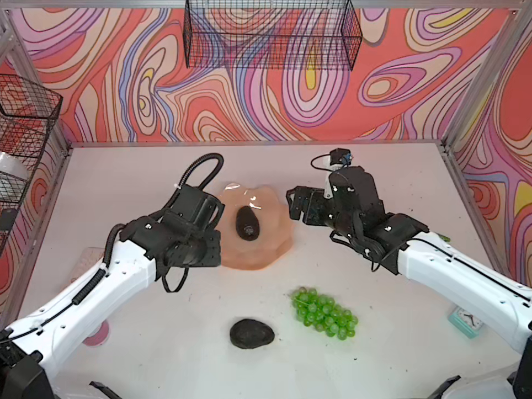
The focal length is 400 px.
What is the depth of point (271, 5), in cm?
91.3
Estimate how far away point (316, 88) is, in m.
1.142
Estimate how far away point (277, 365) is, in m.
0.837
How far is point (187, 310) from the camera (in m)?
0.915
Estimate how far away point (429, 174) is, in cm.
118.5
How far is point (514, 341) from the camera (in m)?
0.460
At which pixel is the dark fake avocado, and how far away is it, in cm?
(246, 333), 82.1 cm
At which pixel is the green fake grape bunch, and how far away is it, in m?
(321, 313), 0.852 m
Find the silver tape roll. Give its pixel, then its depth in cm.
(0, 160), 75.4 cm
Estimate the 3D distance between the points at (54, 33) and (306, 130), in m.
0.738
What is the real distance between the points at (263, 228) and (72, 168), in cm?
61.1
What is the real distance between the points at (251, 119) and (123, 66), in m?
0.394
